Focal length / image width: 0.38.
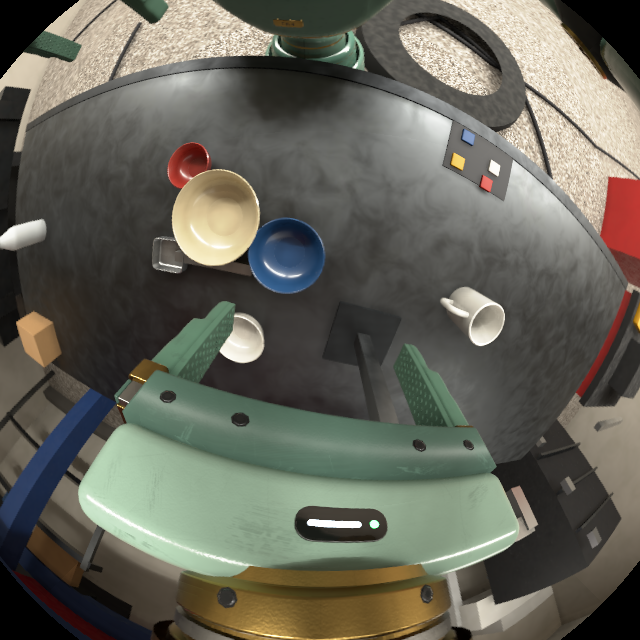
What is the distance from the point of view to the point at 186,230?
342 millimetres

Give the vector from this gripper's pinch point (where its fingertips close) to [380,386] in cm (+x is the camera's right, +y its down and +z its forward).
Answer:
(8.1, 7.7, 15.4)

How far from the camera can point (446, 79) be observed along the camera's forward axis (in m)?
0.74

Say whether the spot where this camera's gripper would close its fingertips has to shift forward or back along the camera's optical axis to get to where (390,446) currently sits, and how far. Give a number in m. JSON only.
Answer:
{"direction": "back", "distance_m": 0.094}

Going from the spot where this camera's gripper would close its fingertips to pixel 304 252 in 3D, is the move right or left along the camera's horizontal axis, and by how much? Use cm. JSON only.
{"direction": "left", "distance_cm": 2.5}

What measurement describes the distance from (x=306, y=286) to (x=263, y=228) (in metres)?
0.11

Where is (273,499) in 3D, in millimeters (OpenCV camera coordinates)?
(-9, 35, 38)

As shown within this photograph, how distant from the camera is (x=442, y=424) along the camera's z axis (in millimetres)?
91

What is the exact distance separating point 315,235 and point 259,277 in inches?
4.25

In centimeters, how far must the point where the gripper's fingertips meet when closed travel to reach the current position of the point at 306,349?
32.1

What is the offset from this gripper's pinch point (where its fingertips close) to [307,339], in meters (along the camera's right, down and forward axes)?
(-0.023, 0.026, 0.307)

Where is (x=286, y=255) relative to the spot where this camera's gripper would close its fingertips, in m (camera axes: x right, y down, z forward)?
(-0.055, -0.118, 0.233)

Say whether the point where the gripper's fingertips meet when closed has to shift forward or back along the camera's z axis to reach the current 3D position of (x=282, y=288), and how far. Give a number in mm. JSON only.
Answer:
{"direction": "forward", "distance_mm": 224}

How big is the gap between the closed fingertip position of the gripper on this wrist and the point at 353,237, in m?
0.28

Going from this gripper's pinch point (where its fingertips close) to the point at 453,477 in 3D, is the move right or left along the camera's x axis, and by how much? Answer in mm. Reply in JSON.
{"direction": "right", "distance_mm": 38}

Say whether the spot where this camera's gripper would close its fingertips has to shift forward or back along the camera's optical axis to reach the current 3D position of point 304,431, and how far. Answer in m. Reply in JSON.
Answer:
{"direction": "back", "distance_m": 0.095}

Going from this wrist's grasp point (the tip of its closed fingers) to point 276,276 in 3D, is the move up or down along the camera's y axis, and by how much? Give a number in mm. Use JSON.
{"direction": "up", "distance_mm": 83}

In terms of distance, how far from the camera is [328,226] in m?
0.37

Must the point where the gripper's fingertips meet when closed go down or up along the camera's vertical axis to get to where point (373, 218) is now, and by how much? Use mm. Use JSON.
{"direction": "up", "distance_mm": 177}

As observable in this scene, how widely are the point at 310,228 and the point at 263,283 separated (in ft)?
0.36
